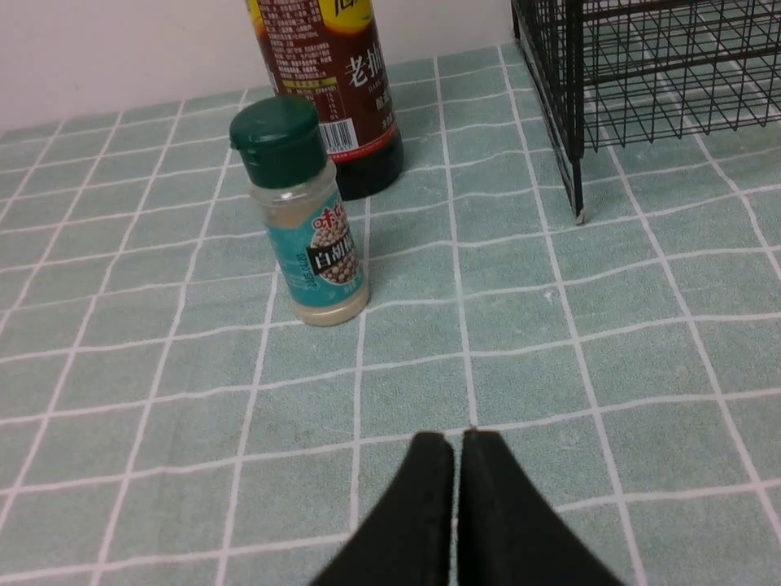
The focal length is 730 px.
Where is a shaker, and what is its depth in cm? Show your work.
Location: (306, 212)
Edge pixels: (264, 100), (340, 323)
Size in the image = √((340 - 264)² + (323 - 100)²) = 236 px
Real size ≈ 10.6 cm
Distance = focal length × real size / size in the image = 730 × 10.6 / 236 = 32.8 cm
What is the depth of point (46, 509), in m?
0.294
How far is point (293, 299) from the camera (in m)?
0.348
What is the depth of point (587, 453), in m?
0.277
